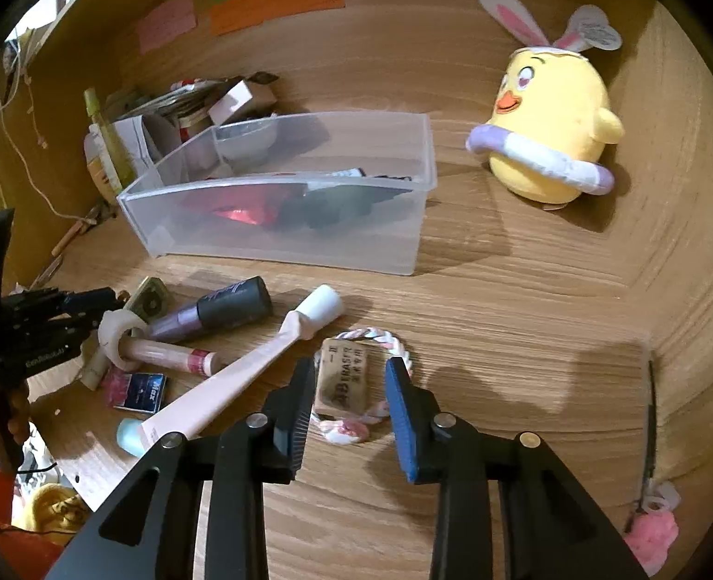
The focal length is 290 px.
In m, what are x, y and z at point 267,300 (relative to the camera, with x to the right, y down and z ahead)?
(-0.056, 0.007, 0.172)

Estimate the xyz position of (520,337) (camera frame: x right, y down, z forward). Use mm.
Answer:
(105, 30, 158)

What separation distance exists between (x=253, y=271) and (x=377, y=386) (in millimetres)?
130

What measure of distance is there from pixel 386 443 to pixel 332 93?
0.41m

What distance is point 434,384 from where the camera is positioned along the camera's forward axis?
14.4 cm

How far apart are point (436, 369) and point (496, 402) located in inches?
1.55

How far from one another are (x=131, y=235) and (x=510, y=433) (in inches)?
16.67

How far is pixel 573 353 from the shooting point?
0.14 meters

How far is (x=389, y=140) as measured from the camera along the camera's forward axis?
10.54 inches

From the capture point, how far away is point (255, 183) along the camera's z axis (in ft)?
0.51

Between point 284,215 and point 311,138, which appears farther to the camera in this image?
point 311,138

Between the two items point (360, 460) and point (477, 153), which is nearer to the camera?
point (360, 460)

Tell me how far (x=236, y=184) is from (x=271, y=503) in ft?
0.59

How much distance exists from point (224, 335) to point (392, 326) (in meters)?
0.11

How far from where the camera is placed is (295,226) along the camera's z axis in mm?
182

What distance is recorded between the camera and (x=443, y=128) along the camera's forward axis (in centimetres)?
33.8

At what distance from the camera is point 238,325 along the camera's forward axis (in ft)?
0.55

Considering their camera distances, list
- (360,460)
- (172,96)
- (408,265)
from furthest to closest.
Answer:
(172,96) > (408,265) > (360,460)

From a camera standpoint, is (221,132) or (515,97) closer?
(515,97)

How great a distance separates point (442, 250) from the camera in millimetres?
214

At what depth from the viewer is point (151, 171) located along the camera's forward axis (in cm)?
20.7

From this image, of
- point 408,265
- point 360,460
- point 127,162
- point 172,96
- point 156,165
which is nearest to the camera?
point 360,460

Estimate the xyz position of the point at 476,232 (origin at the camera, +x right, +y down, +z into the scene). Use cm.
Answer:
(10.3, -5.0, 22.8)
